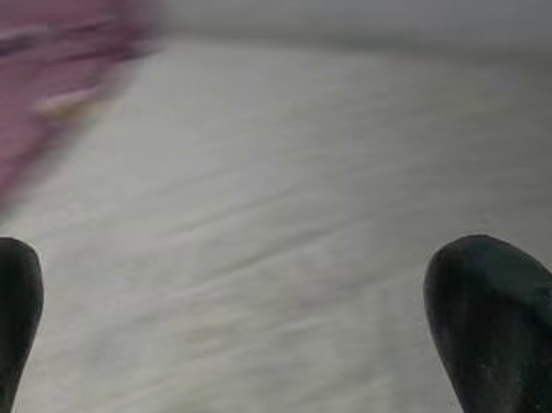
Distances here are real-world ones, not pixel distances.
The direct distance between the spot at pixel (356, 277) and the spot at pixel (280, 228) works out to 12 cm.
The 3D distance between the spot at pixel (117, 255) and the spot at pixel (199, 289) comes to 11 cm.
Taking the spot at pixel (280, 228) as the reference, the spot at pixel (2, 116) is farther away by 15 cm.
Between the spot at pixel (199, 289) and the spot at pixel (356, 146), the one closer to the camera is the spot at pixel (199, 289).
Measured from the camera, the closer of the spot at pixel (449, 155) and the spot at pixel (356, 277) is the spot at pixel (356, 277).
Measured from the camera, the spot at pixel (117, 255) is 70 cm away.
